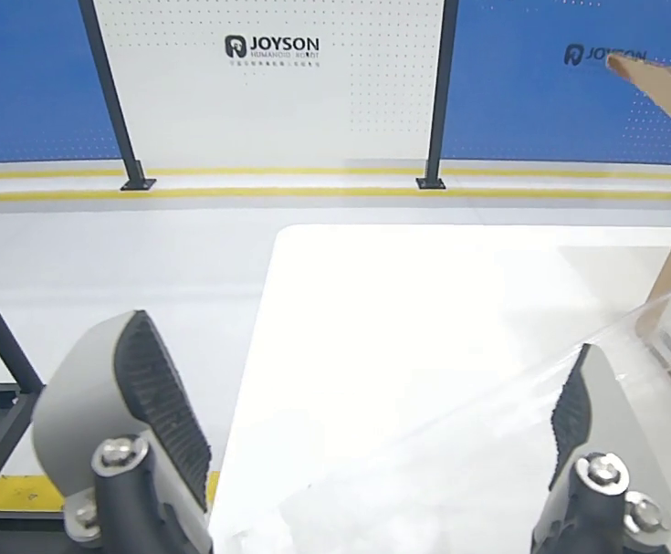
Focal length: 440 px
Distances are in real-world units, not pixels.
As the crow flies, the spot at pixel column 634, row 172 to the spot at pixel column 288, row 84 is 5.9 ft.
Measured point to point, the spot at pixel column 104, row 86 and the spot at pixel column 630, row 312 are 7.5 ft apart.
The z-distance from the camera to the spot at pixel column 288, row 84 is 6.8 ft.
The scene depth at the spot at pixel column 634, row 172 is 7.3 ft.
